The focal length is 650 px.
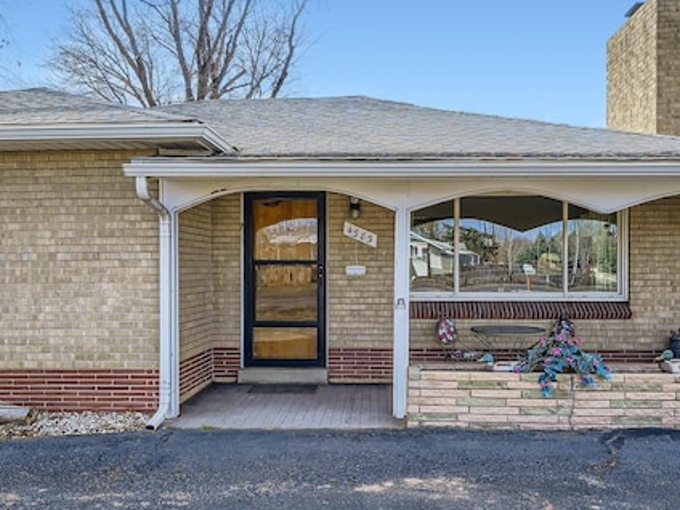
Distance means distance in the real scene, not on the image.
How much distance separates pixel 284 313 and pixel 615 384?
4091 mm

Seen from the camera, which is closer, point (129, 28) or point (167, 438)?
point (167, 438)

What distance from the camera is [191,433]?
5.98m

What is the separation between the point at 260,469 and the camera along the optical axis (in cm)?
497

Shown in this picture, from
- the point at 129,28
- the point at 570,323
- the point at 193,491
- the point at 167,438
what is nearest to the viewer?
the point at 193,491

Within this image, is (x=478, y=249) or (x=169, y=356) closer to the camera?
(x=169, y=356)

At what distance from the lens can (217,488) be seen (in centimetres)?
457

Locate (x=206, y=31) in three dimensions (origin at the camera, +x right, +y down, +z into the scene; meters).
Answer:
(-4.46, -7.45, 22.16)

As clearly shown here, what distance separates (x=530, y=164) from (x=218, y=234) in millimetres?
4079

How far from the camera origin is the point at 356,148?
6.87 metres

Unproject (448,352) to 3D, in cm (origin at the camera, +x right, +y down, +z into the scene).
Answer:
(137, 123, 809)

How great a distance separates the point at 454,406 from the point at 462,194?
207cm

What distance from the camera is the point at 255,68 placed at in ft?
74.8

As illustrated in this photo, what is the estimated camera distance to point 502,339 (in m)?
8.08

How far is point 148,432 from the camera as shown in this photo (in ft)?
19.9

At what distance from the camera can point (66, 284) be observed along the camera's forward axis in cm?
667

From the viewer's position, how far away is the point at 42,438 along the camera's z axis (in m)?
5.91

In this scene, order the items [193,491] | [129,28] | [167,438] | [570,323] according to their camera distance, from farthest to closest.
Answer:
[129,28]
[570,323]
[167,438]
[193,491]

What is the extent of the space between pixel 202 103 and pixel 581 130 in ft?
19.2

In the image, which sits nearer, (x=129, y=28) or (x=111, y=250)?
(x=111, y=250)

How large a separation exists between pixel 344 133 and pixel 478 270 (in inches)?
96.1

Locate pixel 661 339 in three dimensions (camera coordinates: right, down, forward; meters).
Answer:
(4.05, 1.06, 7.96)

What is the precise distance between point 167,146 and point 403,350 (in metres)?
3.11
